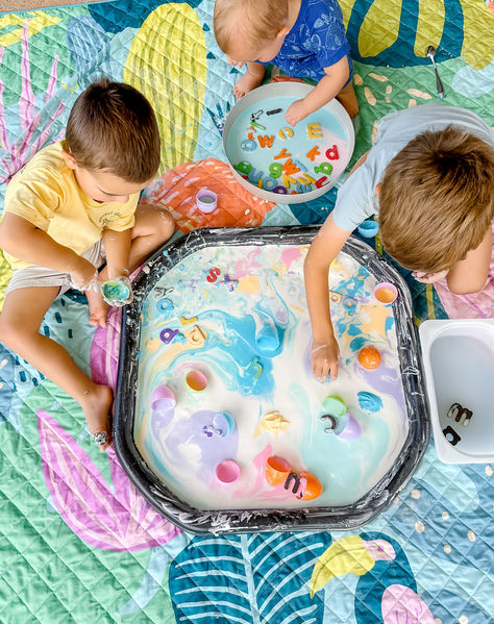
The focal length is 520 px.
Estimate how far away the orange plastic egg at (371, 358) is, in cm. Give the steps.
Endpoints: (369, 346), (369, 370)
Real span ≈ 4.7 cm
Apparent span = 370 - 346 = 24 px
Depth = focal length * real span / apparent span = 520 * 4.7 / 24 = 101.8 cm
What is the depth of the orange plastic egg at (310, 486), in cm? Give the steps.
Endpoints: (309, 472), (309, 500)
Real span ≈ 4.9 cm
Apparent span = 500 - 472 = 28 px
Depth = focal length * real span / apparent span = 520 * 4.9 / 28 = 91.0 cm
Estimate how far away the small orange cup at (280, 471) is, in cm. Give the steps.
Endpoints: (277, 455), (277, 486)
Real span ≈ 5.4 cm
Apparent span = 486 - 455 = 31 px
Depth = focal length * real span / apparent span = 520 * 5.4 / 31 = 90.6 cm
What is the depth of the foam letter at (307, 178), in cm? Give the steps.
Endpoints: (298, 175), (314, 182)
Real span ≈ 4.0 cm
Apparent span = sqrt((314 - 298)^2 + (182 - 175)^2) = 17 px
Depth = focal length * real span / apparent span = 520 * 4.0 / 17 = 122.4 cm
